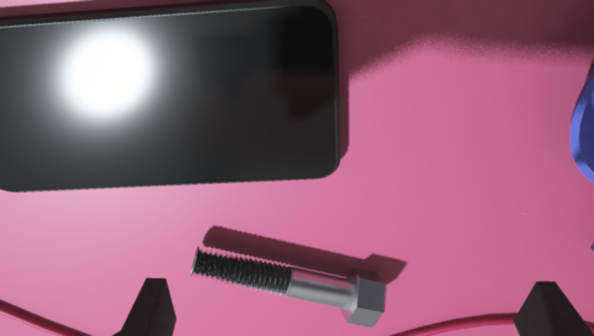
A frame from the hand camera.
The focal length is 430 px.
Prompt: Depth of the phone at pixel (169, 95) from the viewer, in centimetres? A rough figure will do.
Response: Close to 16 centimetres.

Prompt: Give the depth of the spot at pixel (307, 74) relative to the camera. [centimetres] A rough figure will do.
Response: About 15 centimetres.

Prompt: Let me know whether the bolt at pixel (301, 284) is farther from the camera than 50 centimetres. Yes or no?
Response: No.

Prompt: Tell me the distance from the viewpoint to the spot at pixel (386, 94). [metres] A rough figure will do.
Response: Roughly 0.17 metres from the viewpoint.

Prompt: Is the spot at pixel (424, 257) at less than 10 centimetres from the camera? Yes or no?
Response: No.

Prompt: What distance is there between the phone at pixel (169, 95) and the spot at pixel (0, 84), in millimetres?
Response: It comes to 63 millimetres.

